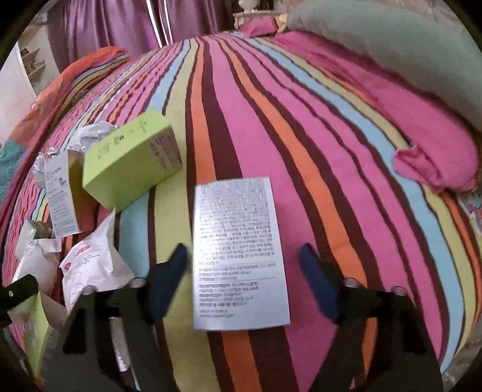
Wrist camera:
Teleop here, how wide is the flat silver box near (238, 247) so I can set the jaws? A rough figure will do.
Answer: 5 centimeters
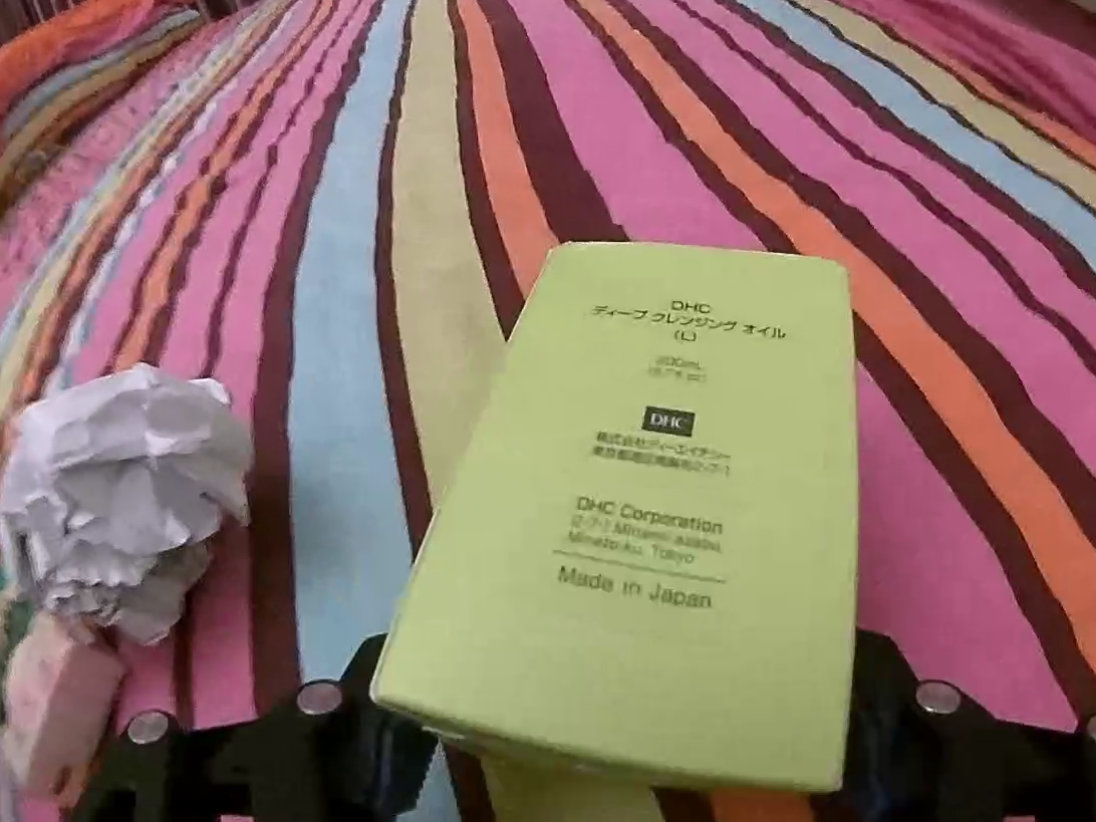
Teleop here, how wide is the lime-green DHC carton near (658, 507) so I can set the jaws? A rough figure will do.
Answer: 6 centimeters
